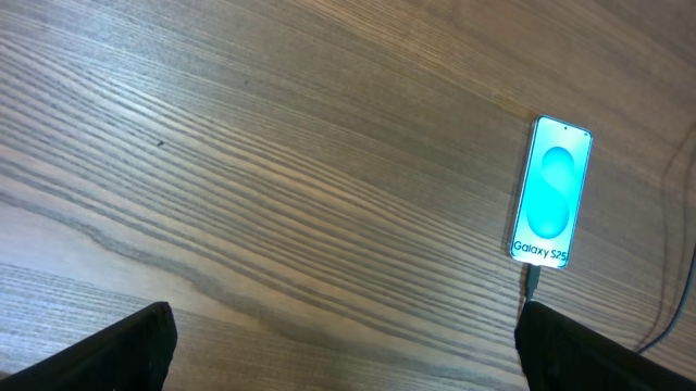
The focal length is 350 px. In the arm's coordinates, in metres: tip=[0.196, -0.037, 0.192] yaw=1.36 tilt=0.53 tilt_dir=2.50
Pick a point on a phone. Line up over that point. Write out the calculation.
Phone: at (561, 141)
Going straight down, the gripper lands at: (288, 239)
Gap right in the picture ~ 0.271 m
Gap up in the picture ~ 0.096 m
Picture right, in the arm's axes = (cos(yaw), sin(yaw)) = (cos(1.36), sin(1.36)) = (0.209, 0.978)
Picture up, in the arm's axes = (-sin(yaw), cos(yaw)) = (-0.978, 0.209)
Move = gap right * picture right + gap up * picture up = 0.271 * (0.209, 0.978) + 0.096 * (-0.978, 0.209) = (-0.037, 0.285) m
Target = tip + move = (0.196, -0.037) + (-0.037, 0.285) = (0.159, 0.248) m
Length of the move = sqrt((-0.037)**2 + 0.285**2) = 0.287 m
Lined up before moving (within 0.02 m)? 0.287 >= 0.02, so no
